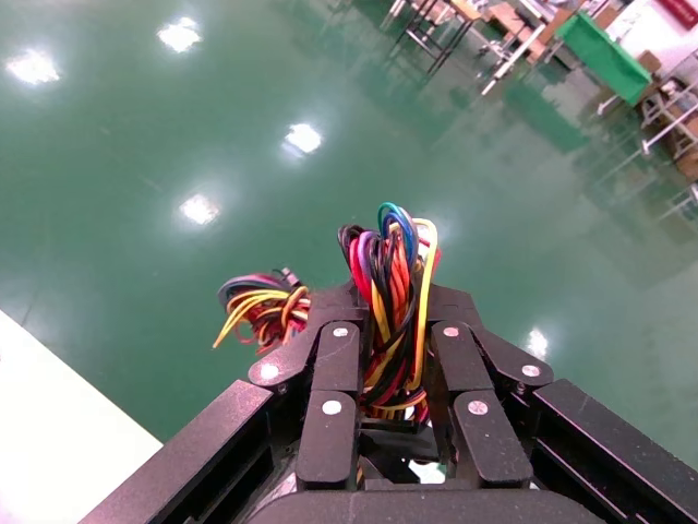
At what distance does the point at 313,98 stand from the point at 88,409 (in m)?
2.317

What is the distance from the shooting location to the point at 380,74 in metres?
3.173

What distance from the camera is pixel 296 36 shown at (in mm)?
2854

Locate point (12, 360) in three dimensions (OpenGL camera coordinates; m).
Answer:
(-0.330, -0.097, -0.464)

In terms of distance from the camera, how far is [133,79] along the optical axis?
1917mm

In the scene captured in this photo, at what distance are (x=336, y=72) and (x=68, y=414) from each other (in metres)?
2.731

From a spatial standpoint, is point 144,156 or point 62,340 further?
point 144,156

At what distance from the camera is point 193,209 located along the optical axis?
1699 millimetres

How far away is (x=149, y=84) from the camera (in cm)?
194.7

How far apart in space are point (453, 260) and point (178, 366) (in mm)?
1449

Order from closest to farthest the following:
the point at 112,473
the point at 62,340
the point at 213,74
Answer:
the point at 112,473 → the point at 62,340 → the point at 213,74

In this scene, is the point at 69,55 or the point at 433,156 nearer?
the point at 69,55

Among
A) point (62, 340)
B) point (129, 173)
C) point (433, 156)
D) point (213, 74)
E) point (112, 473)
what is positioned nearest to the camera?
point (112, 473)

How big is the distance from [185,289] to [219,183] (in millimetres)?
513

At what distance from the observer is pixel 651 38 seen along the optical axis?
5955 mm

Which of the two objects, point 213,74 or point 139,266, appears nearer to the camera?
point 139,266

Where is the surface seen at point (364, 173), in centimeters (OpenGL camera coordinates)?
(8.0, 45.0, -241.7)

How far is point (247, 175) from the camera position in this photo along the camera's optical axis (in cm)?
194.4

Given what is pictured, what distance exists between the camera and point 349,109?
2.701 metres

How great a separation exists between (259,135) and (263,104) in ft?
0.795

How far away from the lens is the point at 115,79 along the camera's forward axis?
186.4 centimetres

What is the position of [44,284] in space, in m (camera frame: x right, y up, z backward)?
(-0.820, -0.060, -1.278)

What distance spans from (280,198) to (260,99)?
2.028 ft
